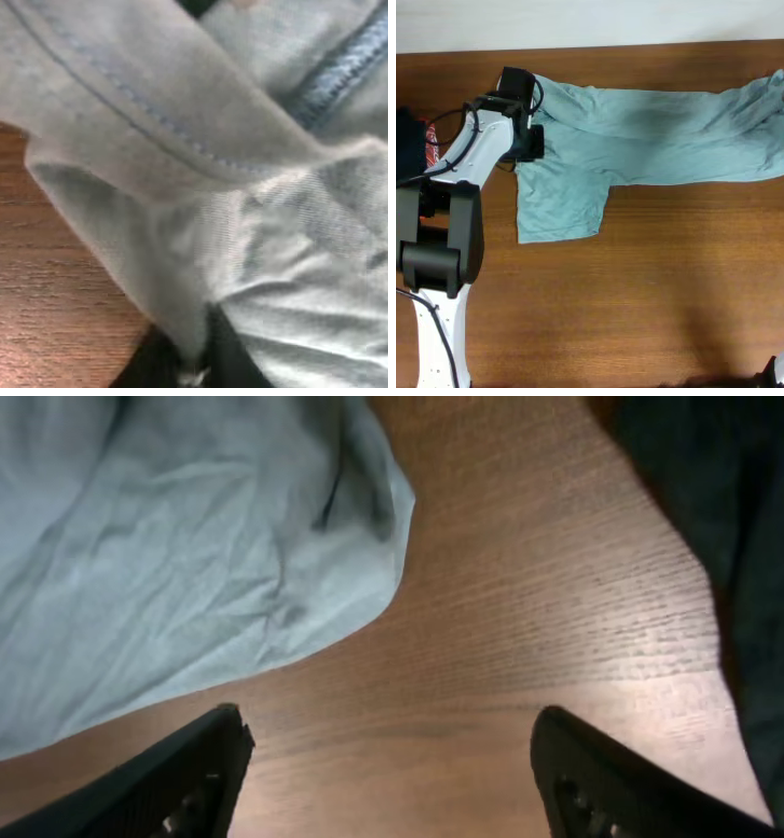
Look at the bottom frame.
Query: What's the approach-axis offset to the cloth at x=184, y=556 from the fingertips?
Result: 3.8 inches forward.
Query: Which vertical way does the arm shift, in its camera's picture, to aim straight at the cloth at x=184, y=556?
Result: Up, in the camera frame.
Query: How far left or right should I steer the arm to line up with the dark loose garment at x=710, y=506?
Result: Probably 4.3 inches to the right.
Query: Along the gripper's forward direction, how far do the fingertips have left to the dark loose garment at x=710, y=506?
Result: About 2.6 inches.
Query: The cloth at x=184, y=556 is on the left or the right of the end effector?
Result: That's left.
